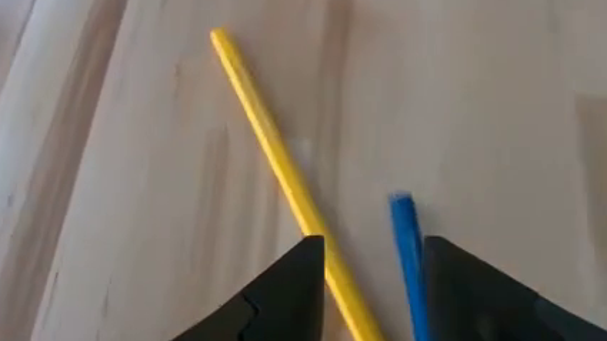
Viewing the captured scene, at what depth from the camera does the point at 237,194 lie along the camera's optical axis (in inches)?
6.71

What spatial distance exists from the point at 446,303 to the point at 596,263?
0.090 meters

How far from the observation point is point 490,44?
0.586 feet

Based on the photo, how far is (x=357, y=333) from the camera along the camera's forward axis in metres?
0.141

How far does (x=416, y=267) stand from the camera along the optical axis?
144 millimetres

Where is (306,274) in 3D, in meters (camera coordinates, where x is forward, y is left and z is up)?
(0.082, -0.001, -0.019)

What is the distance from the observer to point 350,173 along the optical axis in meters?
0.167

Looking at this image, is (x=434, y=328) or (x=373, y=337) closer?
(x=434, y=328)

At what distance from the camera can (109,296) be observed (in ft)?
0.536

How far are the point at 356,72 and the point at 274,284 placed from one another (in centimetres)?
12.3

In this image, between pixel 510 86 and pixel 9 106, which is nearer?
pixel 510 86

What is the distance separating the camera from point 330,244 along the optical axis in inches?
6.07

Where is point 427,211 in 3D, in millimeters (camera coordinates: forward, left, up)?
(157, -43, -14)

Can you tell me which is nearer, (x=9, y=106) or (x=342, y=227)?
(x=342, y=227)

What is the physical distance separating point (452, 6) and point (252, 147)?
101mm

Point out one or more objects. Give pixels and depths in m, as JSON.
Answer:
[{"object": "yellow pencil", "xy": [306, 210], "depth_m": 0.158}, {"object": "blue marker", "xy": [412, 286], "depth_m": 0.142}]

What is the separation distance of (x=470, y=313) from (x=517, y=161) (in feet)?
0.334

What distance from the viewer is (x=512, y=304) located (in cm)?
6.8
